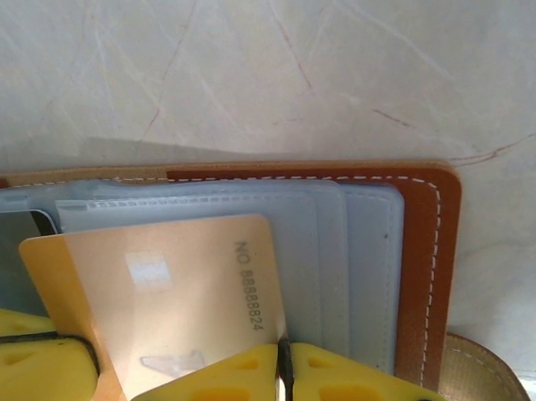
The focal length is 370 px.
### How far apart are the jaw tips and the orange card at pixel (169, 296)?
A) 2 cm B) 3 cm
B) 3 cm

